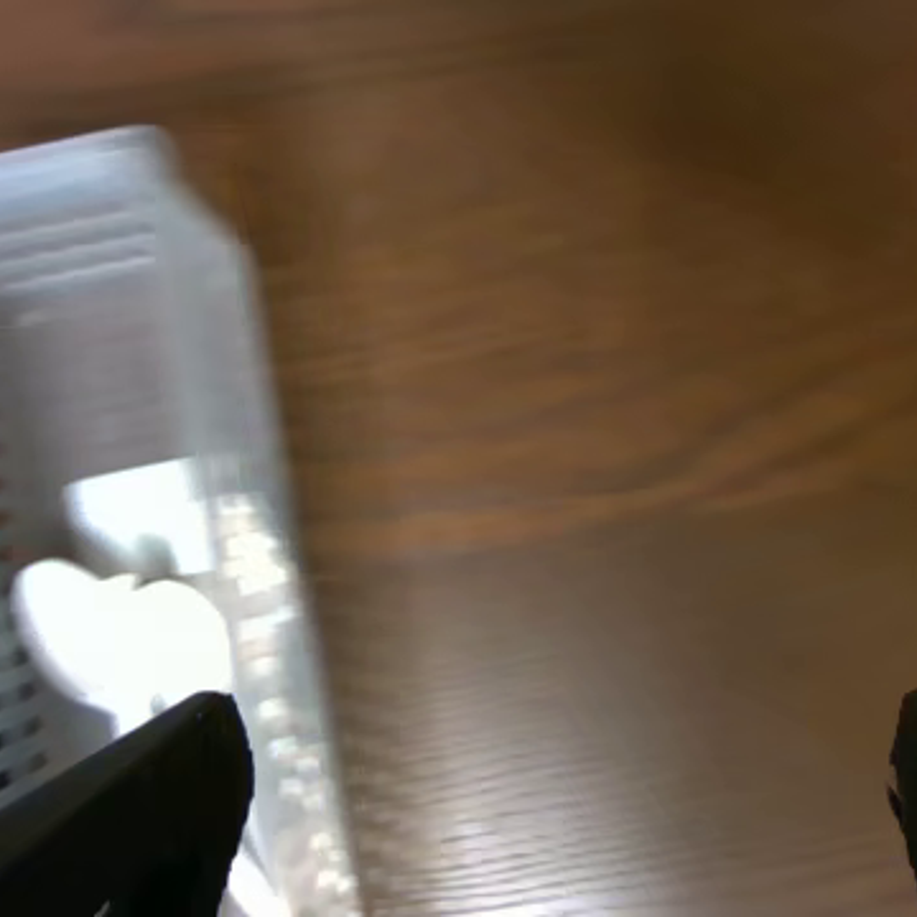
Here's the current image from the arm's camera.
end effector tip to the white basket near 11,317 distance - 0.337 meters
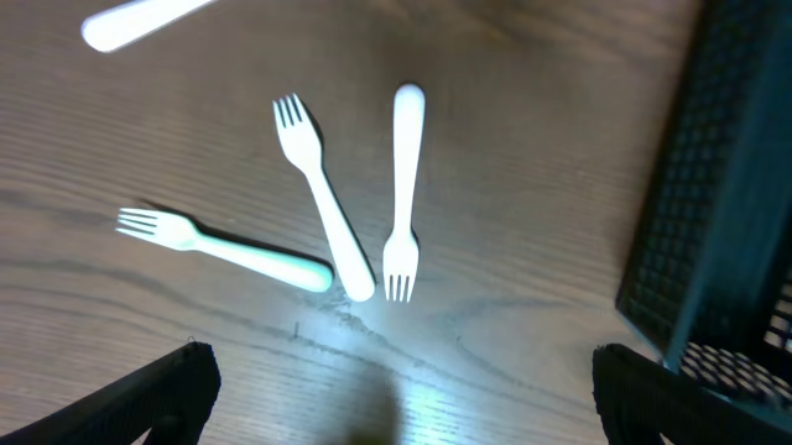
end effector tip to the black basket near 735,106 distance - 0.248 meters
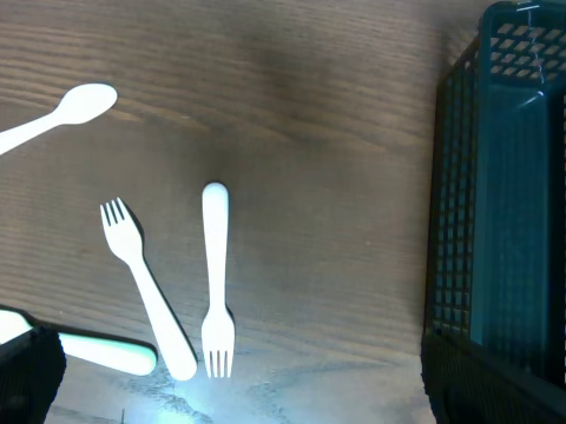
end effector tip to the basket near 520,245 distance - 0.338 meters
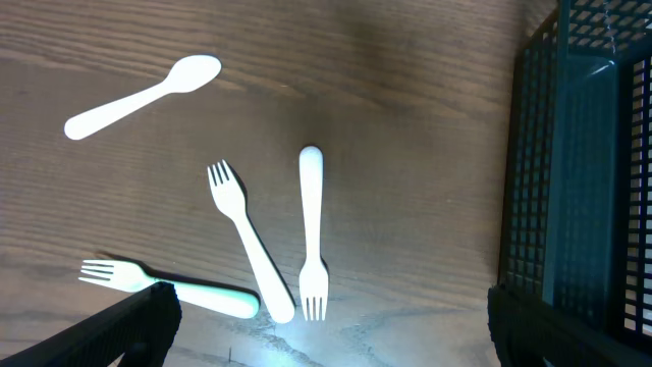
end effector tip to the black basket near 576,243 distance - 0.316 meters
